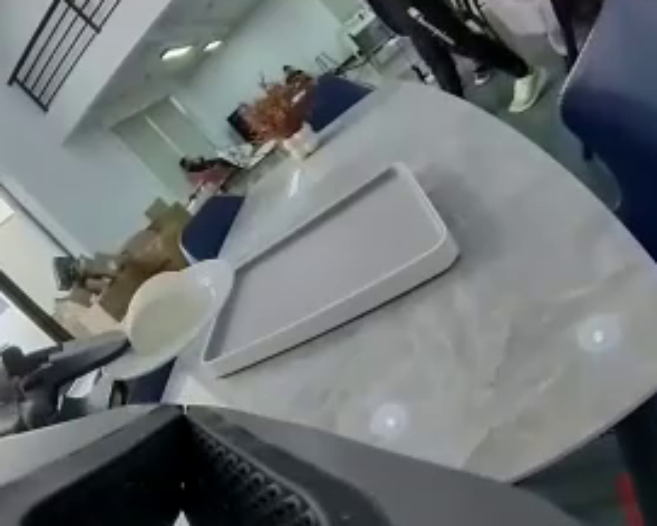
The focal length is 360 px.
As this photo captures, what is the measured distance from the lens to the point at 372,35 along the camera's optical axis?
528.7 cm

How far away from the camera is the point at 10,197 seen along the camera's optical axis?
3.12m

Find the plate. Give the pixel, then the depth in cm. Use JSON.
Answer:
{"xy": [161, 309], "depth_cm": 29.1}

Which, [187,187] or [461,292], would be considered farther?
[187,187]

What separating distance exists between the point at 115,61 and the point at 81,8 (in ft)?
2.62

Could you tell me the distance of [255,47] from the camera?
5576 mm

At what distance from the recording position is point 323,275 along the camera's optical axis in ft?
1.79

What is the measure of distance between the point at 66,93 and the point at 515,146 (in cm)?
518.0

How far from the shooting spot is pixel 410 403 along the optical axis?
0.33 m

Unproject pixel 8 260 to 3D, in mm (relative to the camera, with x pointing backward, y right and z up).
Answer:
(-2922, -3334, -46)

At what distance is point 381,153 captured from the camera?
756 mm

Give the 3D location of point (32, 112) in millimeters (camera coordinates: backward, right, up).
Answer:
(-3461, -3699, 1985)

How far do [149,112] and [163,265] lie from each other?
350.6 centimetres

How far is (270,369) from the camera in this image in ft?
1.56

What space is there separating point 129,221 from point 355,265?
4620 millimetres

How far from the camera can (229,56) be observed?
559.7cm

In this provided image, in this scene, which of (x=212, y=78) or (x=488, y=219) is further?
(x=212, y=78)

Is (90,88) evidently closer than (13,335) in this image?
No
